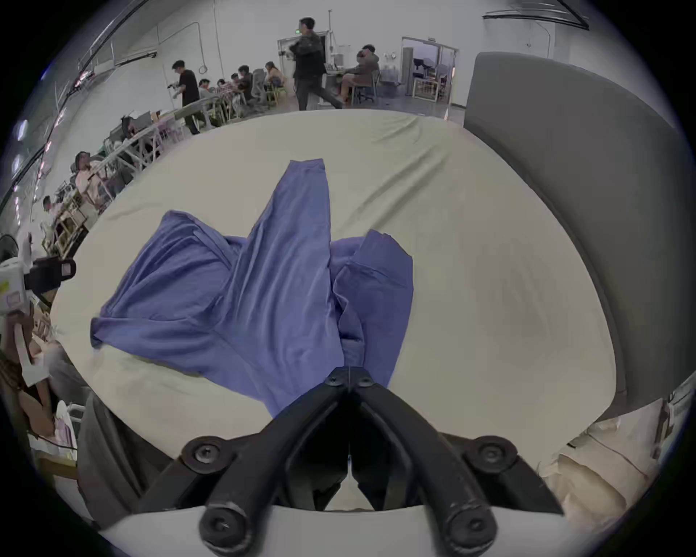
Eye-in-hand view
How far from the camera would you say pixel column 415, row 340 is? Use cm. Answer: The image puts pixel column 415, row 340 at a depth of 22.3 centimetres.
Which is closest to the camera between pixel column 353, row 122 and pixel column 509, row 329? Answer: Of pixel column 353, row 122 and pixel column 509, row 329, the lower depth value goes to pixel column 509, row 329.
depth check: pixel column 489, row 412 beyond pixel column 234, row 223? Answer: No
